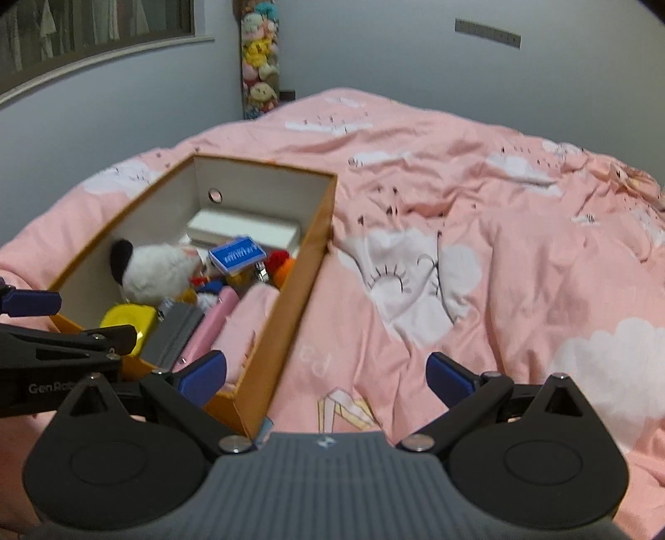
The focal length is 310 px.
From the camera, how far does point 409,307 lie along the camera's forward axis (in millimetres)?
363

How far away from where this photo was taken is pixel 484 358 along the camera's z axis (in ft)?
0.881

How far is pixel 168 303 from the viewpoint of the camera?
270mm

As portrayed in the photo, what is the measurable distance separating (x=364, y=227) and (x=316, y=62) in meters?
1.915

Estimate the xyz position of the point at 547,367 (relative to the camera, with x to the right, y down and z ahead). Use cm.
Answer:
(18.5, 7.2, 20.6)

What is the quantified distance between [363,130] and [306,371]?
1.947 ft

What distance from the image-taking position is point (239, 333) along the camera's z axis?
0.226 metres

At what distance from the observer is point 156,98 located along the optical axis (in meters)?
1.275

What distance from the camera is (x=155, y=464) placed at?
0.151 feet

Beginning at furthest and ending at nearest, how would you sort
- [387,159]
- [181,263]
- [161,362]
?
1. [387,159]
2. [181,263]
3. [161,362]

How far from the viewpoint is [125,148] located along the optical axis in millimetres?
1229

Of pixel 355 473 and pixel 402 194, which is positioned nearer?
pixel 355 473

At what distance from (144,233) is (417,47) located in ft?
6.123

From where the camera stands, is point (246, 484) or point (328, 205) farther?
point (328, 205)

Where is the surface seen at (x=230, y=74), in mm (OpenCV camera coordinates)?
(-671, -1438, 1717)

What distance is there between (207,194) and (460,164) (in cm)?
48.1

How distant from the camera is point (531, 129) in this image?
4.630ft

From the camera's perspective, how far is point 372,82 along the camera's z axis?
5.498 ft

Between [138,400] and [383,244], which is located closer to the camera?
[138,400]

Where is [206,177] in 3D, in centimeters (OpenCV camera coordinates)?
(-17.6, -15.2, 40.7)

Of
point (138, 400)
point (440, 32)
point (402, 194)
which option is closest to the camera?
point (138, 400)

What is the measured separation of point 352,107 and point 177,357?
3.366 feet

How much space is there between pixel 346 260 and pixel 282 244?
3.33 inches
